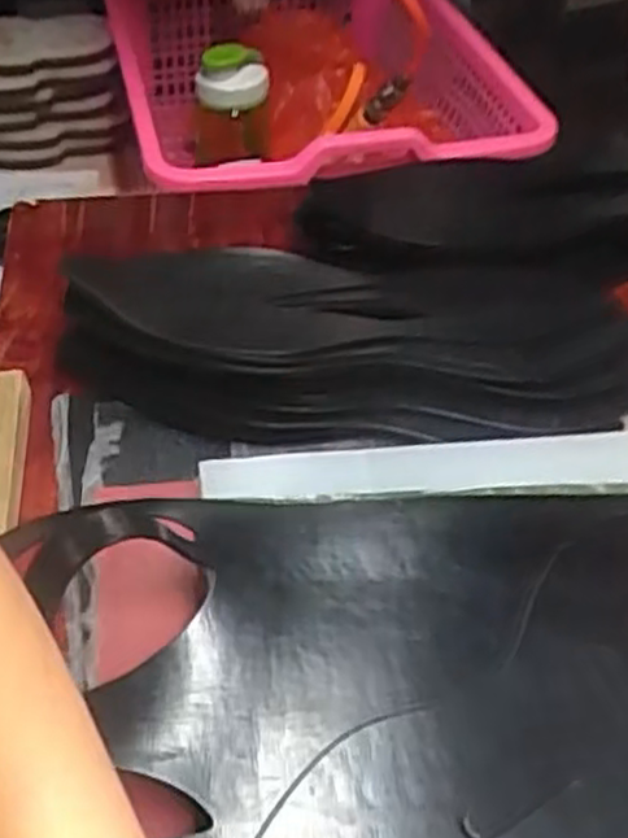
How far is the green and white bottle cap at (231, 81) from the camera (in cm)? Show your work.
Endpoints: (194, 79), (269, 79)
Real span ≈ 6.5 cm
Span in pixels = 269 − 194 = 75 px
Focal length ≈ 960 px
Distance = focal length × real span ÷ span in pixels = 960 × 6.5 ÷ 75 = 83.2 cm
